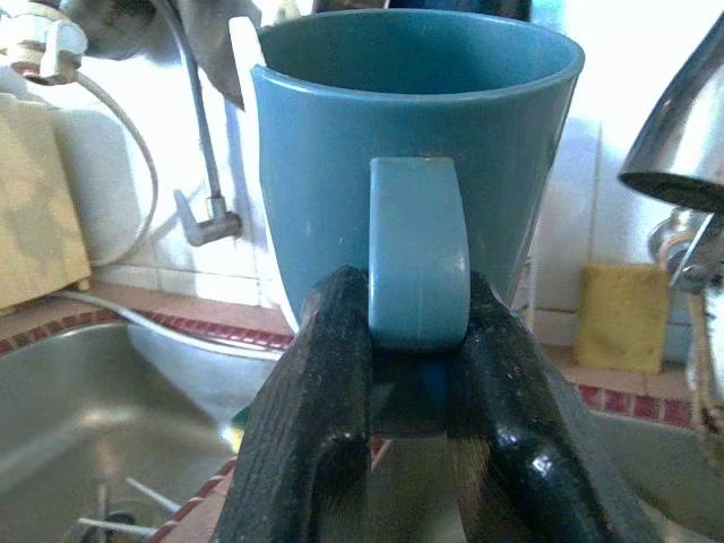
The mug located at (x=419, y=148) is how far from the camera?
8.6 cm
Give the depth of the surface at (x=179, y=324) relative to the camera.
56.8 cm
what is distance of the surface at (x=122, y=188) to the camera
65.2 cm
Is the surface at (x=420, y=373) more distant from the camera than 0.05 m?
Yes
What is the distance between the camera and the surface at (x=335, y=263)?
10.8 cm
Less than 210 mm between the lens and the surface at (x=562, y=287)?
No
